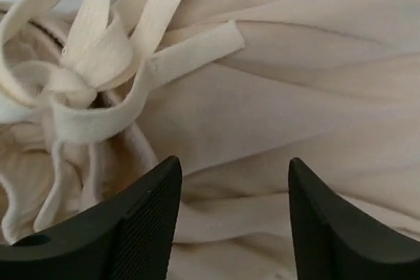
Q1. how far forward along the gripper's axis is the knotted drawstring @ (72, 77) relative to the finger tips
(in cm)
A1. approx. 2.7 cm

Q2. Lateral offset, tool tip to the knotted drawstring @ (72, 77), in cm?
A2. 6.0 cm left

